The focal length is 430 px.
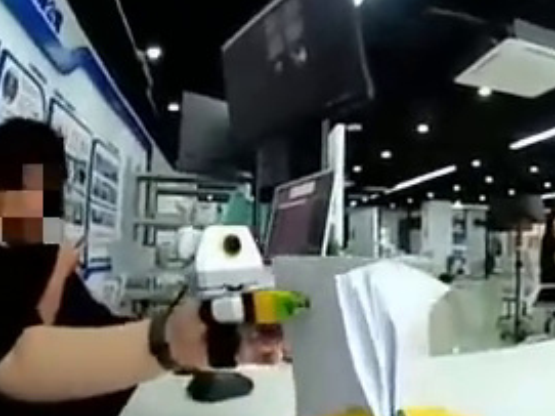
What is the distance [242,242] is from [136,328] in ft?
0.542

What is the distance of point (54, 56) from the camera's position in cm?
256.7

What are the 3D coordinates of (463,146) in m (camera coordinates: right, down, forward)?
(2.281, -0.781, 4.948)

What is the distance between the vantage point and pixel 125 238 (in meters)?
4.957

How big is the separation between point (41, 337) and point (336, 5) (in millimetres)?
799

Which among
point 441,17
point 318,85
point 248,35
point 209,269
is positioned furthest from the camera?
point 441,17

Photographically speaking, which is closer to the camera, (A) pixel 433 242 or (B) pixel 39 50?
(B) pixel 39 50

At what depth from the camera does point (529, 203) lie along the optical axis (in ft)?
14.123

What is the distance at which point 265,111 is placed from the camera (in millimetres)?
1140

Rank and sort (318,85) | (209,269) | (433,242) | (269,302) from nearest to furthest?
(269,302)
(209,269)
(318,85)
(433,242)

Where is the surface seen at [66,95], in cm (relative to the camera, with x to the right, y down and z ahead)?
(-163.5, -81.8, 290.7)

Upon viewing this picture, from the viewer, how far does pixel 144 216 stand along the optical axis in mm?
5736

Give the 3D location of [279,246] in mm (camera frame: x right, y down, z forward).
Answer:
(4, 100, 1114)

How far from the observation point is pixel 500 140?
486.1cm

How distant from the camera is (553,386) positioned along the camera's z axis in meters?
0.523

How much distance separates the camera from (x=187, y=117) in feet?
5.953

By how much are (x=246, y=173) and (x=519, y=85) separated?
2.829 metres

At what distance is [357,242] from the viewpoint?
4.258 meters

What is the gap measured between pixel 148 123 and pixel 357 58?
5.237m

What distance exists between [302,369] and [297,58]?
0.800 meters

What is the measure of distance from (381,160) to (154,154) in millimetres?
3277

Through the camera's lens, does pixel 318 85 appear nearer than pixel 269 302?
No

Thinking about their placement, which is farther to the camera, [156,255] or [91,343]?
[156,255]
